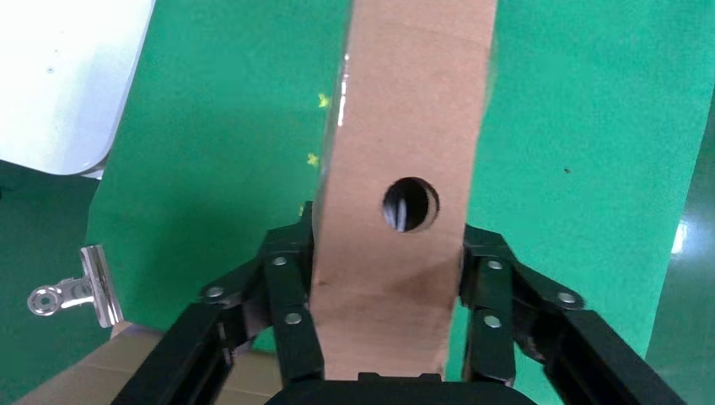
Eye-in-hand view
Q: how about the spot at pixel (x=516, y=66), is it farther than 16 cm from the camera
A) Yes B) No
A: A)
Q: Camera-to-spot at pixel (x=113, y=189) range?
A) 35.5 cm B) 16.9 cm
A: A)
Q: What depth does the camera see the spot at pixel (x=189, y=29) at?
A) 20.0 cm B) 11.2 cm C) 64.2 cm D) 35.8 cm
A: D)
